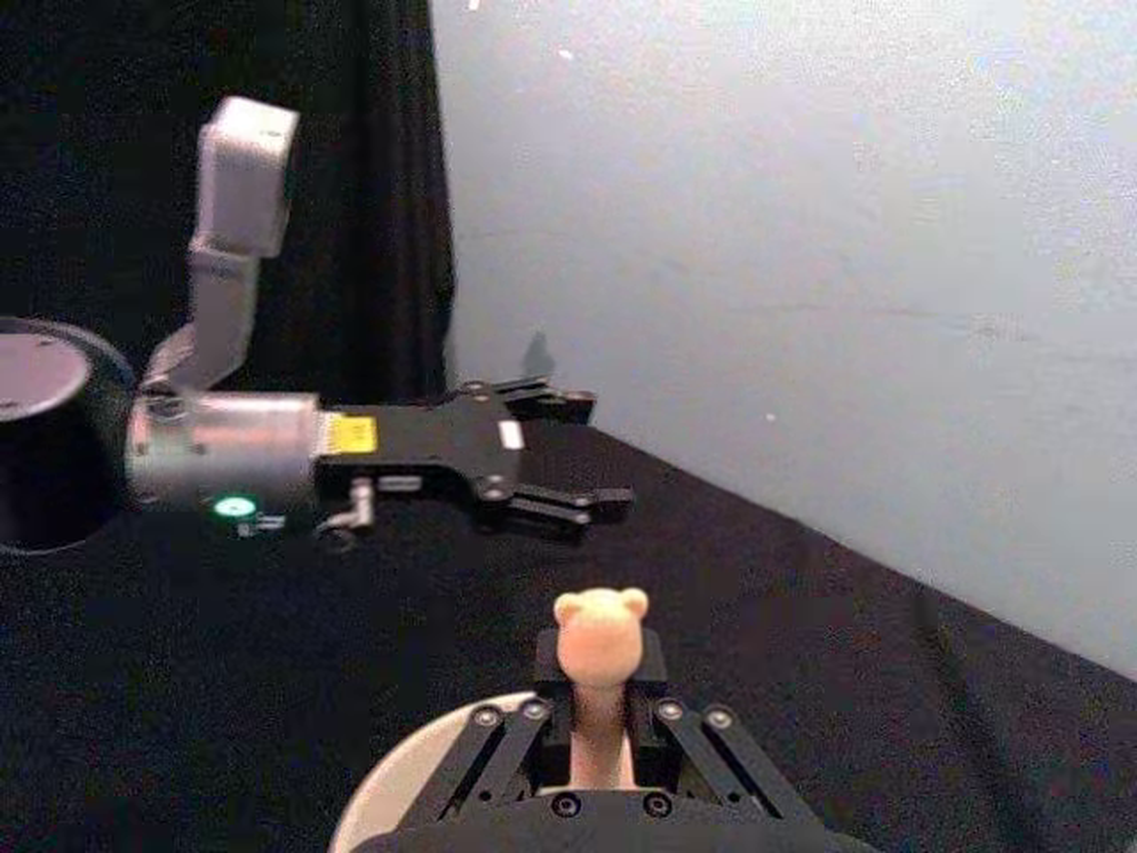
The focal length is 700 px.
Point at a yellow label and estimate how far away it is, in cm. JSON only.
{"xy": [356, 434], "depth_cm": 33.3}
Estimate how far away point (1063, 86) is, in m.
0.370
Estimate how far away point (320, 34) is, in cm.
84.2
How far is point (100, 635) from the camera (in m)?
0.414
